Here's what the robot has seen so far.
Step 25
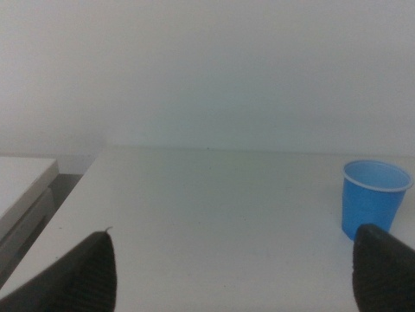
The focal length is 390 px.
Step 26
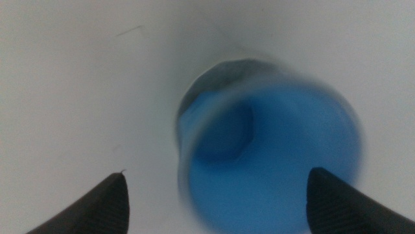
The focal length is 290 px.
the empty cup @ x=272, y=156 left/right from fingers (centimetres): right by 3.8
